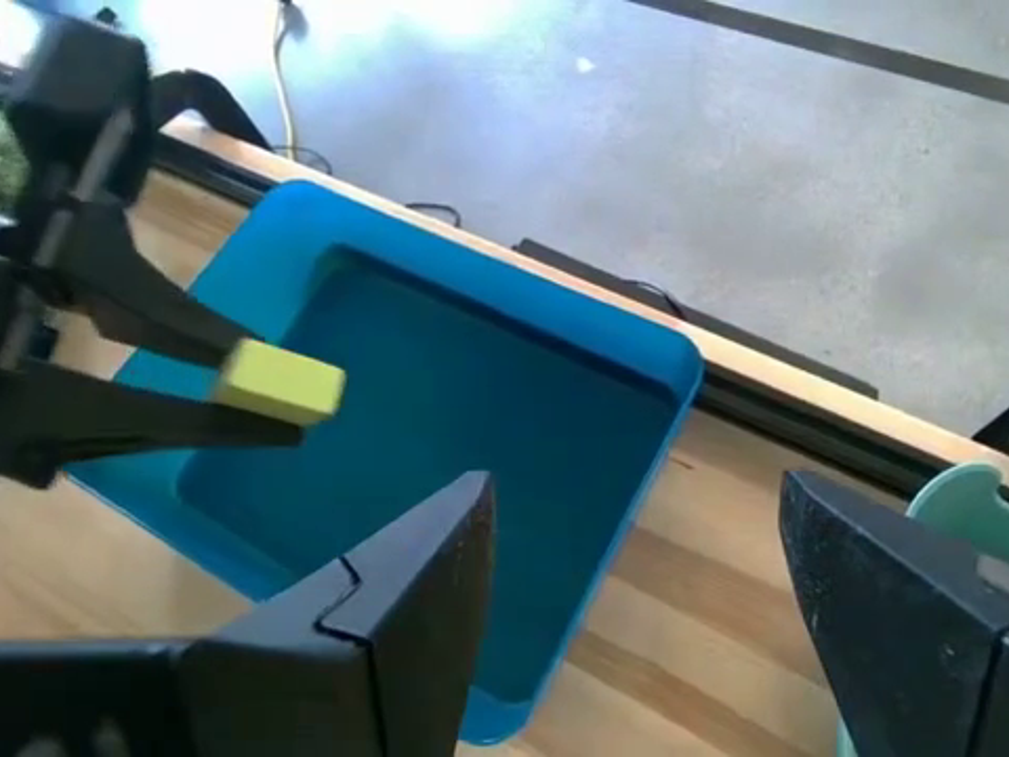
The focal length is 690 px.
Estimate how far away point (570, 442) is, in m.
0.359
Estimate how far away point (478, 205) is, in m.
1.501
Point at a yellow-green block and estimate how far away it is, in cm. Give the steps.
Location: (276, 381)
Edge pixels: (271, 415), (289, 353)
Size in pixels = √((289 - 271)² + (415 - 353)²) = 65 px
True size ≈ 2.0 cm
Depth = focal length × true size / size in pixels = 690 × 2.0 / 65 = 21.2 cm
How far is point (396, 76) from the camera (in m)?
1.685
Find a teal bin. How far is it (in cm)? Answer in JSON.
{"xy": [518, 381], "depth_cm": 37.7}
